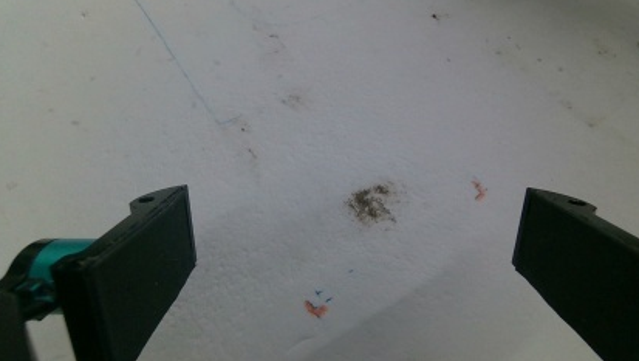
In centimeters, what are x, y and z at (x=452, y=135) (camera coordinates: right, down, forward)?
(7.3, -2.5, 18.3)

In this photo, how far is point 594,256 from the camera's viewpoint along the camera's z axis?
7.1 cm

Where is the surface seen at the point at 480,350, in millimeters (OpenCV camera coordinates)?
(64, 67, 131)

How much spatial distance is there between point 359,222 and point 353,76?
3.66 inches

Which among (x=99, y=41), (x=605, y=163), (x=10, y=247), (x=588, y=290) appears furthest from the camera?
(x=99, y=41)

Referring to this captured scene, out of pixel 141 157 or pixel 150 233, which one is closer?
pixel 150 233

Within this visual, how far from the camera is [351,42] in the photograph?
0.216m

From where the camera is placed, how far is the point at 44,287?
0.222 feet

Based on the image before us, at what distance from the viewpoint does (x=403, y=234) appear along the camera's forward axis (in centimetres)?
15.3

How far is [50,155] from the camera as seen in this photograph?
161 millimetres

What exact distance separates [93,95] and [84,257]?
15.9 centimetres

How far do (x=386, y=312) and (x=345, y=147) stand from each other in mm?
81

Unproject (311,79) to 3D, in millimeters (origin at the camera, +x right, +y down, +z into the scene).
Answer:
(-5, -59, 197)

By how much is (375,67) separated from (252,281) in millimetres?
143

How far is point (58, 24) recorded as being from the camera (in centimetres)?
20.6

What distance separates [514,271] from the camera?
148 millimetres

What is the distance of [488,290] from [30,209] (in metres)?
0.203

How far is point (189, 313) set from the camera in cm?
13.1

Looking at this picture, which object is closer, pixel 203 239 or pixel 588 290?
pixel 588 290

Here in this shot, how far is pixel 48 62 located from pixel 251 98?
4.64 inches

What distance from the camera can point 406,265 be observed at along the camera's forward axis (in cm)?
14.6

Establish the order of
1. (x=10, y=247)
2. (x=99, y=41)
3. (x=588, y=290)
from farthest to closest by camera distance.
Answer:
(x=99, y=41)
(x=10, y=247)
(x=588, y=290)

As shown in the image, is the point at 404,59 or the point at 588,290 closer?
the point at 588,290
